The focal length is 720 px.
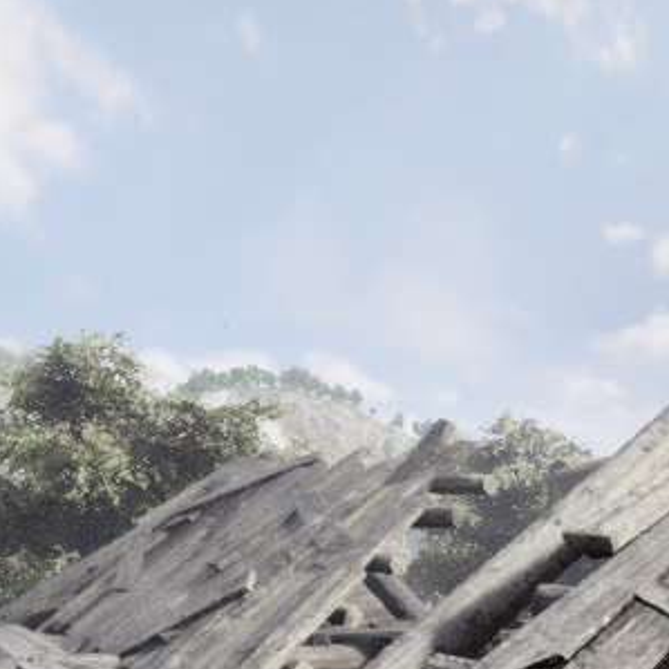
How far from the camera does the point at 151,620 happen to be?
8.41m

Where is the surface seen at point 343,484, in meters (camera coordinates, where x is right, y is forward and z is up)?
(0.13, 9.59, -2.15)

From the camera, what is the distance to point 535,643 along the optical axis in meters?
3.31

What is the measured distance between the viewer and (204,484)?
13525mm

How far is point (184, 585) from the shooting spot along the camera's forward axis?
900 cm

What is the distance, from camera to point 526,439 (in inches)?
1075

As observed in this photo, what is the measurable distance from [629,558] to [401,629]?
665 cm

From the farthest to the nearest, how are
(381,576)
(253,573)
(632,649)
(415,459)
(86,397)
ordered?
(86,397)
(381,576)
(415,459)
(253,573)
(632,649)

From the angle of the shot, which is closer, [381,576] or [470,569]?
[381,576]

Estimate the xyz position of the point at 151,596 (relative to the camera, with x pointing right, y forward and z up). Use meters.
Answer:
(-2.41, 9.14, -3.53)

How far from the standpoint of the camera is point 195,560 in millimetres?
9559

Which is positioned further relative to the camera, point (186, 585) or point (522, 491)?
point (522, 491)

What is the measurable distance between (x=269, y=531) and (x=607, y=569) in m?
5.96

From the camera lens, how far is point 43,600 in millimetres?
11432

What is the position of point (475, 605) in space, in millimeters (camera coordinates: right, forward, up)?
(976, 4651, -1908)

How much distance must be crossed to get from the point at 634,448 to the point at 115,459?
1268 cm

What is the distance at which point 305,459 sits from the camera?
1156 centimetres

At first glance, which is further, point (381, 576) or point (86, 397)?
point (86, 397)

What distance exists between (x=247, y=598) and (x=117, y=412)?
12.6m

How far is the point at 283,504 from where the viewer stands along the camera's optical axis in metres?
9.99

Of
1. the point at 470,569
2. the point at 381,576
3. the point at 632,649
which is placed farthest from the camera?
the point at 470,569

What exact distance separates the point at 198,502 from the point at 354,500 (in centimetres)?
422

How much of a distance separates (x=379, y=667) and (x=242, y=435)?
47.5 ft
